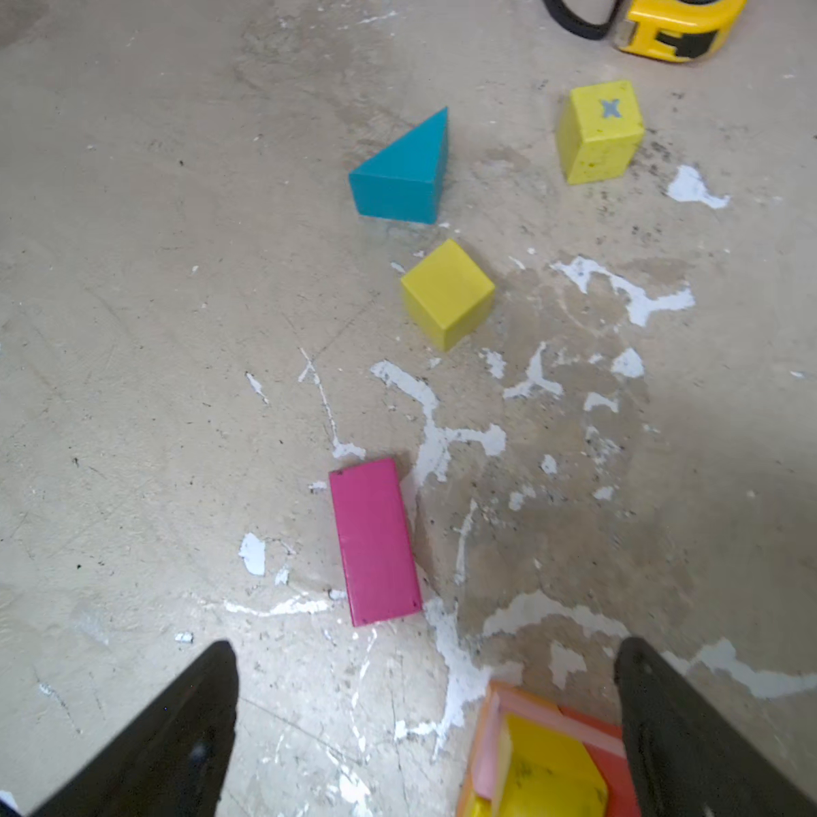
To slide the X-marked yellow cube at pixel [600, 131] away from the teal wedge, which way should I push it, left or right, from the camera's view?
right
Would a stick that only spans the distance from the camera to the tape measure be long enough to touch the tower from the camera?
yes
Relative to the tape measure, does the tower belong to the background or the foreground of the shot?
the foreground
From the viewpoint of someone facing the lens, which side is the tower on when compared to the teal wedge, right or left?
left
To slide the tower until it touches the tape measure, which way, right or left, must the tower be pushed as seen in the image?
right
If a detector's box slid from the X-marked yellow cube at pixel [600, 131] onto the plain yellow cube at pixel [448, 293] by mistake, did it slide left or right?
left
